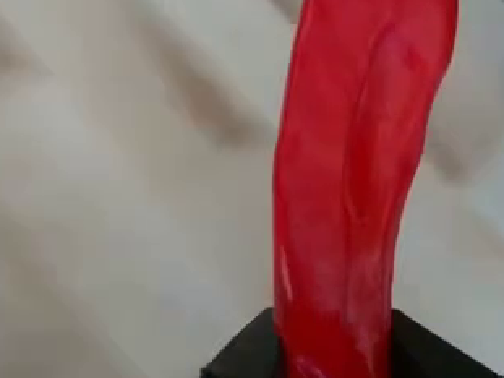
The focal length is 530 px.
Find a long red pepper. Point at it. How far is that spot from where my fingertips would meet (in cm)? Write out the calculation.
Where the fingertips would meet: at (342, 335), depth ≈ 11.0 cm
Long red pepper: at (378, 13), depth ≈ 7.9 cm
Ahead = object depth - fingertip depth = 7.9 - 11.0 = -3.1 cm
Right of the fingertips ≈ 0.3 cm
Down from the fingertips ≈ -5.4 cm
Distance = sqrt(ahead^2 + right^2 + down^2) = sqrt((-3.1)^2 + 0.3^2 + (-5.4)^2) = 6.2 cm
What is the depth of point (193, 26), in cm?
18.8
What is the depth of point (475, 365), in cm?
8.0
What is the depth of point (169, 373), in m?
0.144
